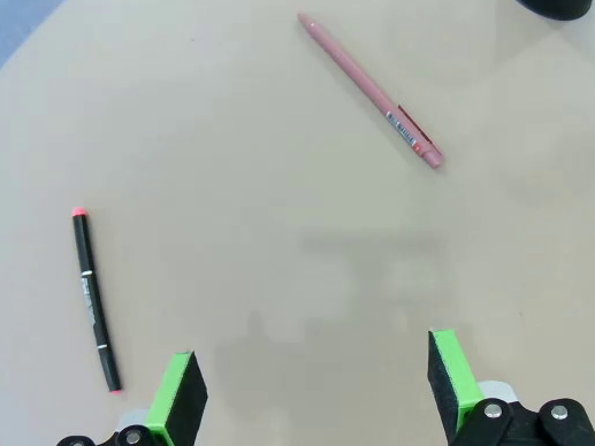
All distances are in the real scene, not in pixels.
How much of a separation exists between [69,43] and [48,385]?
29.6 cm

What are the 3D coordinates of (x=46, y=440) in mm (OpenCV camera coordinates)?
(-213, 182, 273)

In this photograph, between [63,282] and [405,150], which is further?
[63,282]

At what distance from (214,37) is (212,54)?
0.050ft

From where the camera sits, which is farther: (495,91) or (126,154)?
(126,154)

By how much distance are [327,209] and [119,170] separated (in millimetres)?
155

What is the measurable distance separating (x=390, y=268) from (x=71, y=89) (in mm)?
291

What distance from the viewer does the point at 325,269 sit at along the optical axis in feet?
0.822

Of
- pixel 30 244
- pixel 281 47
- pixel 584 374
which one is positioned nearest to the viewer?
pixel 584 374

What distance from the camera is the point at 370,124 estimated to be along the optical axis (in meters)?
0.256

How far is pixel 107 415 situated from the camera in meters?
0.265

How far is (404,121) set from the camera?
9.82 inches

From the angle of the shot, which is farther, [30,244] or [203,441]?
[30,244]

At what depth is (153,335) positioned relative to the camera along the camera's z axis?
266 mm

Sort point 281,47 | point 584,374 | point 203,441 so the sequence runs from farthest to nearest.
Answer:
point 281,47
point 203,441
point 584,374

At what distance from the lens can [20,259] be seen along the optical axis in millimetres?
297

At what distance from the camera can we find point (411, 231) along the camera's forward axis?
24.4 cm

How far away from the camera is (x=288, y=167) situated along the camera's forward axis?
0.263m

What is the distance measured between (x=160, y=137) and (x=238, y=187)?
0.239 feet

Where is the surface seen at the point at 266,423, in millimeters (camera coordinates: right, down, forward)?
(-20, 128, 245)

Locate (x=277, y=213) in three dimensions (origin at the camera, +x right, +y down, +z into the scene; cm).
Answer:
(-1.2, -0.6, 26.0)

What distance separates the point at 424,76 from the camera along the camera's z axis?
0.254 metres

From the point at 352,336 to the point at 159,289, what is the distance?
0.429 ft
